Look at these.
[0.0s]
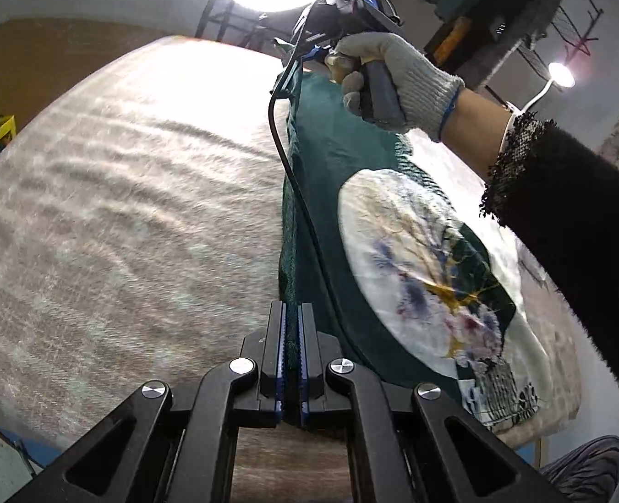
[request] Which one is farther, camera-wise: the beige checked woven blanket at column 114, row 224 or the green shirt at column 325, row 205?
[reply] That would be the green shirt.
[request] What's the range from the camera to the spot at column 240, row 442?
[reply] About 13.0cm.
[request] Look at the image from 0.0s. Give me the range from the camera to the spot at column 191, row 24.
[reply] Somewhere near 99.9cm.
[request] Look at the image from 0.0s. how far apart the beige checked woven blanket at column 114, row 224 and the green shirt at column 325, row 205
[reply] Looks like 18.6cm.
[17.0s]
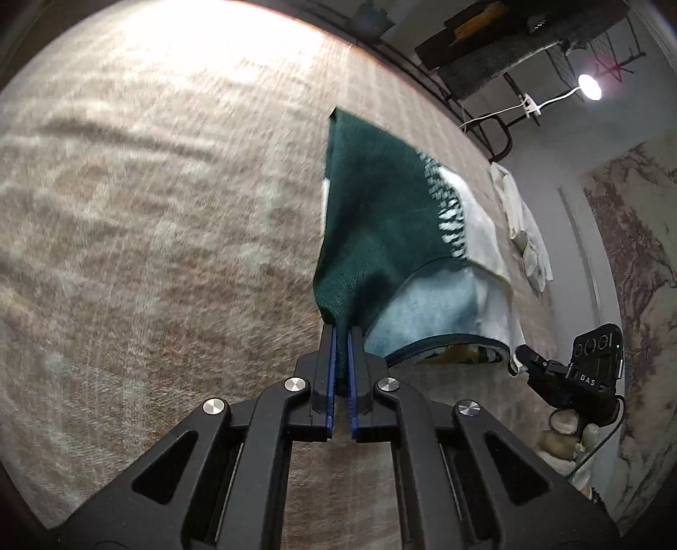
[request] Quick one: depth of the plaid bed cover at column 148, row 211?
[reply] Maybe 10.5cm.
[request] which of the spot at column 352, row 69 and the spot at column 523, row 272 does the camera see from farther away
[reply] The spot at column 523, row 272.
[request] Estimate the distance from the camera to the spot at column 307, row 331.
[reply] The camera is 13.6cm from the spot at column 307, row 331.
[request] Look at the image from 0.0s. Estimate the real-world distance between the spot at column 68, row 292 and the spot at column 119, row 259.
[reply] My estimate is 4.3cm.
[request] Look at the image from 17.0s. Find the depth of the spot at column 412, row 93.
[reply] 37.0cm, roughly.
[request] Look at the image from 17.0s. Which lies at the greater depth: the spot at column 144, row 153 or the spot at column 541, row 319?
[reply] The spot at column 541, row 319.
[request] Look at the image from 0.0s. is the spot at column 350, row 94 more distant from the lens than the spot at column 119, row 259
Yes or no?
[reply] Yes
